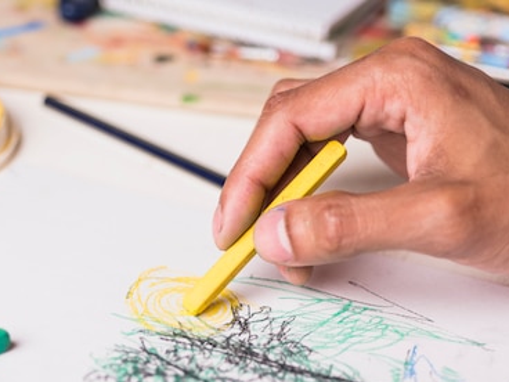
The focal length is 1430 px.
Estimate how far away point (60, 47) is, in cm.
62.8
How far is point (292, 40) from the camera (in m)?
0.632
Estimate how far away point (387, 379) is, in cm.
44.0
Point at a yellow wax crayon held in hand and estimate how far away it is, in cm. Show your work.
Location: (248, 237)
Edge pixels: (186, 310), (340, 144)
Size in the image = sqrt((340 - 186)^2 + (310 - 144)^2) = 226 px
Real size: about 7.4 cm
Distance = focal length * real size / size in the image = 1430 * 7.4 / 226 = 46.8 cm
